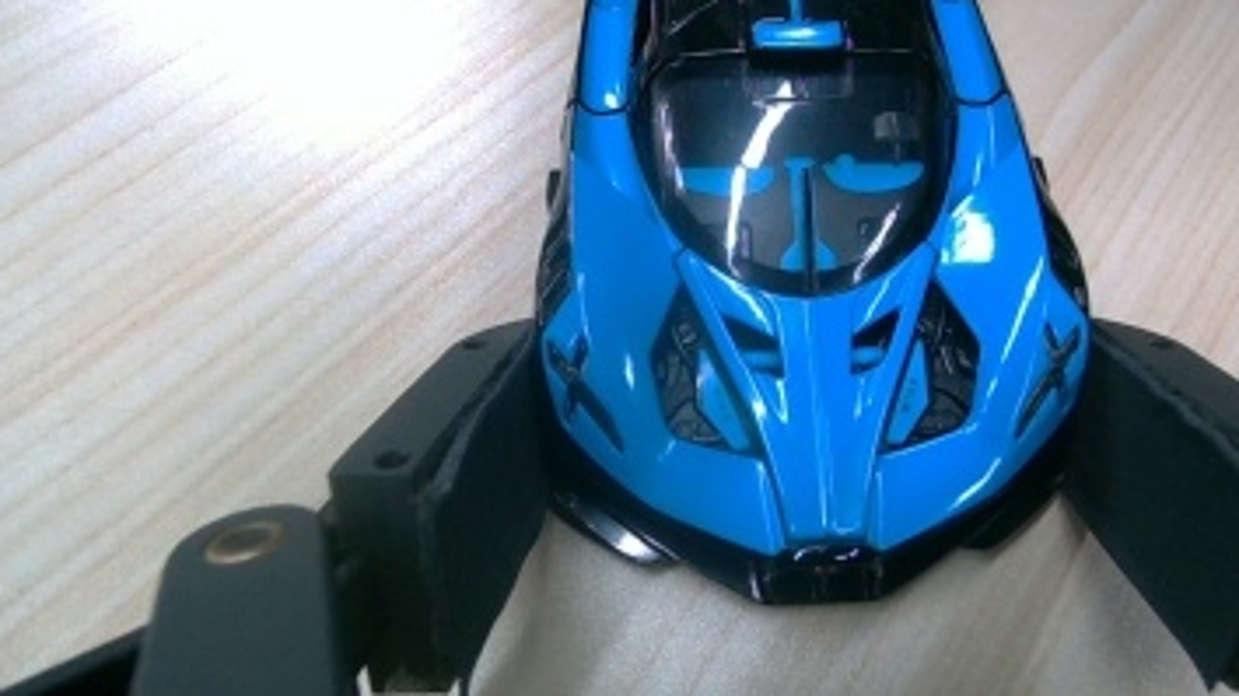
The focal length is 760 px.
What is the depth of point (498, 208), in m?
0.13
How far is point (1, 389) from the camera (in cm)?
11.0
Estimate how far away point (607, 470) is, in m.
0.08
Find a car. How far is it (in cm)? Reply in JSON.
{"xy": [813, 299], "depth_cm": 8.3}
